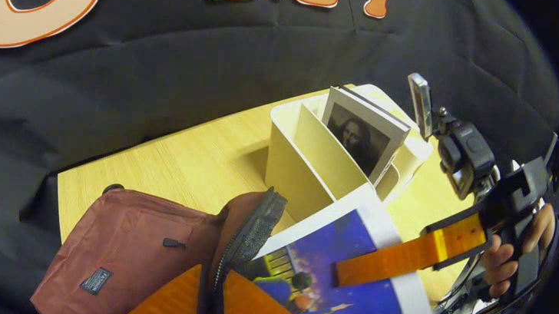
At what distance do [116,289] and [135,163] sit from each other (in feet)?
1.260

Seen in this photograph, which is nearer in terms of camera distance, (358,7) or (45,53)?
(45,53)

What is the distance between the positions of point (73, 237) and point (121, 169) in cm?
28.9

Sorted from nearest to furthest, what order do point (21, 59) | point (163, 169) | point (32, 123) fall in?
point (21, 59) < point (32, 123) < point (163, 169)

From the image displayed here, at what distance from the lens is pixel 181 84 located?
51.0cm

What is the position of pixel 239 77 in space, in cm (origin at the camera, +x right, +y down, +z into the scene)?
(-9.2, -23.4, 60.6)

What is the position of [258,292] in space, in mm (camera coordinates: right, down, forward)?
(-6, 77, 107)

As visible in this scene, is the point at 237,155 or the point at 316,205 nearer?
the point at 316,205

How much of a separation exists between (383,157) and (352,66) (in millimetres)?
604

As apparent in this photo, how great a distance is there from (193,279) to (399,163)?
0.537m

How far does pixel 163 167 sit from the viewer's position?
1.774 ft

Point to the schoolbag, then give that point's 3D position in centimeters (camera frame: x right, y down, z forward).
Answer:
(129, 259), at (-20.9, 17.3, 28.0)

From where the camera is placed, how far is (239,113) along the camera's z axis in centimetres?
73.4

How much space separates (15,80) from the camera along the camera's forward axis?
0.729 ft

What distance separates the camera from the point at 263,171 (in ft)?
1.919

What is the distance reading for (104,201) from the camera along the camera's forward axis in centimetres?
32.2

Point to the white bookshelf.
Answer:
(305, 159)

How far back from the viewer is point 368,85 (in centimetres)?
62.7

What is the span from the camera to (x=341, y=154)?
0.459m
